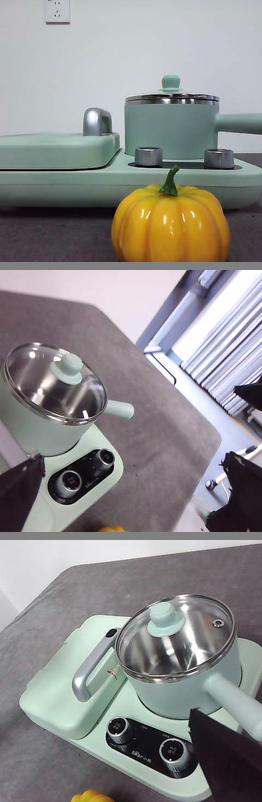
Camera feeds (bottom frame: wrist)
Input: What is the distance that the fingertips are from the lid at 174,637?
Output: ~0.264 m
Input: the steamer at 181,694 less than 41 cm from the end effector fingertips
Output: yep
